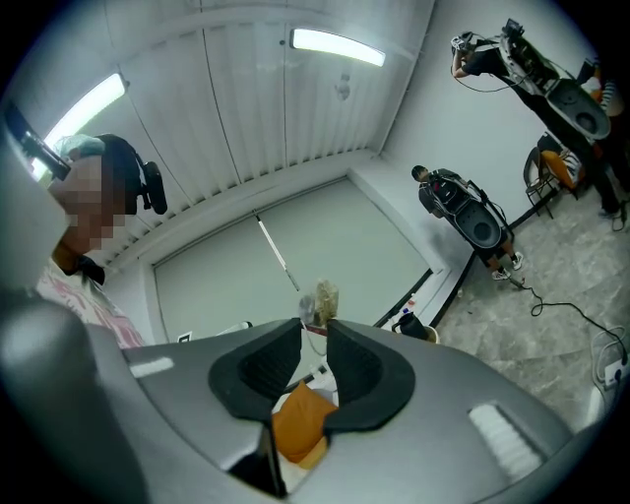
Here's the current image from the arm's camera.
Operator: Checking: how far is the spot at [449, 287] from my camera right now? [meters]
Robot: Somewhere near 1.554 meters.
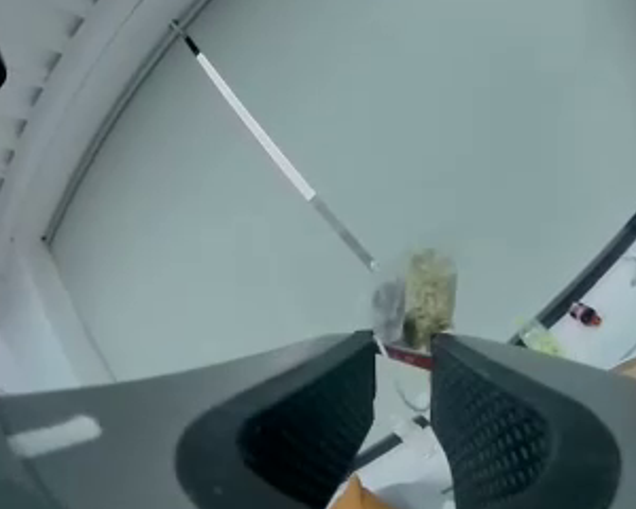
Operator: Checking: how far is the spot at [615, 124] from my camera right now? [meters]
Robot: Somewhere near 0.744 meters.
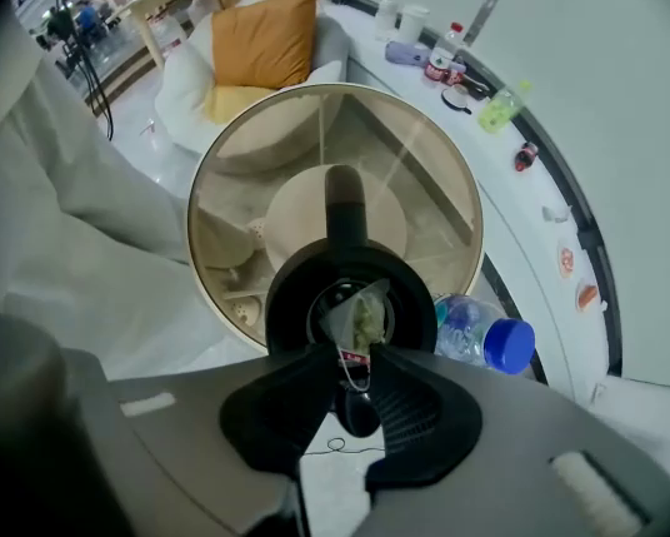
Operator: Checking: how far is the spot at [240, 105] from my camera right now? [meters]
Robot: Somewhere near 0.590 meters.
